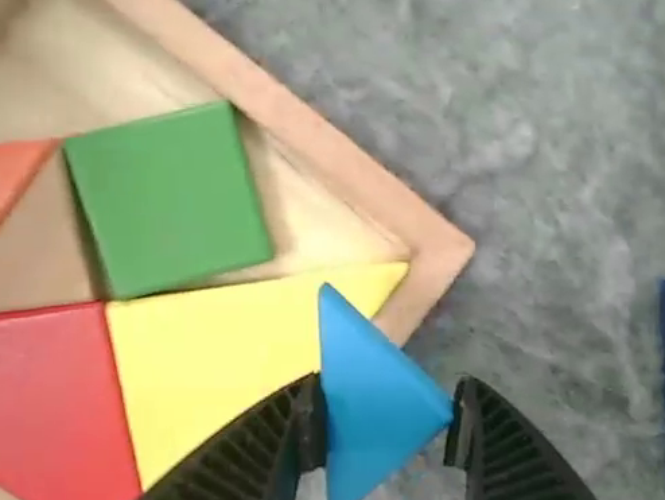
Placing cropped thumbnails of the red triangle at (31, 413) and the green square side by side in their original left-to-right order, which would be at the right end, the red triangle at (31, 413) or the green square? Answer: The green square.
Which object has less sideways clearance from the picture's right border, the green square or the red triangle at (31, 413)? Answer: The green square.
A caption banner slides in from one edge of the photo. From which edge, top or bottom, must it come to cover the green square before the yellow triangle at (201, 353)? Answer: Top.
